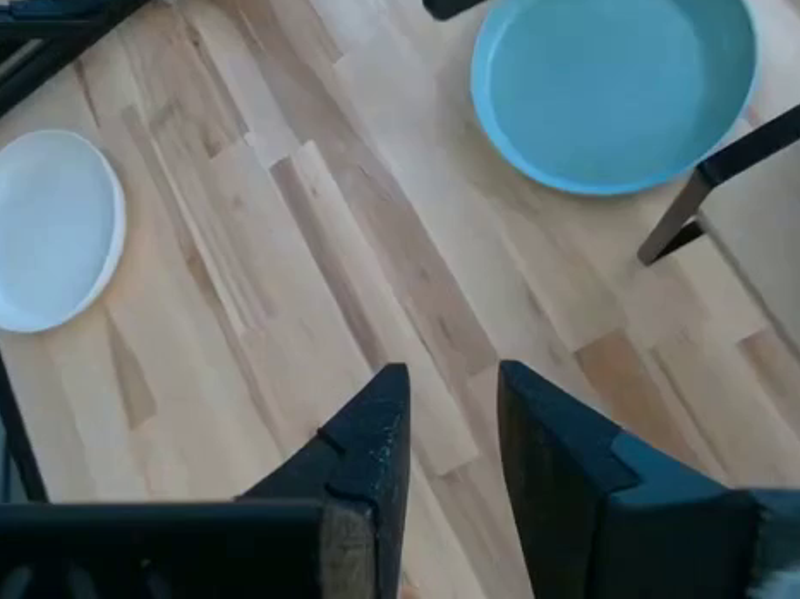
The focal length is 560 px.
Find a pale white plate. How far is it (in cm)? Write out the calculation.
Position in the image: (38, 227)
Edge pixels: (40, 131), (40, 330)
Size in pixels = 330 - 131 = 199 px
Real size ≈ 19.1 cm
Depth = focal length * real size / size in pixels = 560 * 19.1 / 199 = 53.7 cm
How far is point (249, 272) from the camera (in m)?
0.458
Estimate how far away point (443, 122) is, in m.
0.428
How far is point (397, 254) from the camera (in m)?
0.425
